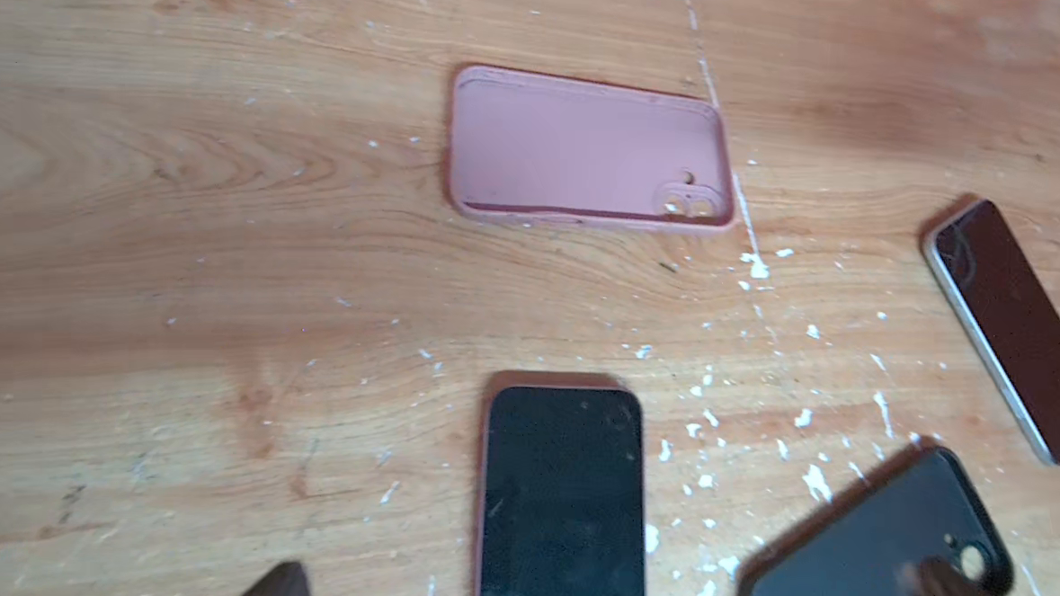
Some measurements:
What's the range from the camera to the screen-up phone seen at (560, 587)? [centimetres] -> 24.5 cm
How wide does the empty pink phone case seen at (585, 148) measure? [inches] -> 3.0 in
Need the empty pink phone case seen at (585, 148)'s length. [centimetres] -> 15.5 cm
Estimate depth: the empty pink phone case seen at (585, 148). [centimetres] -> 31.8 cm
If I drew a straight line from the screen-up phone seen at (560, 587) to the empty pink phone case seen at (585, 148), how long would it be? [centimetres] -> 19.2 cm
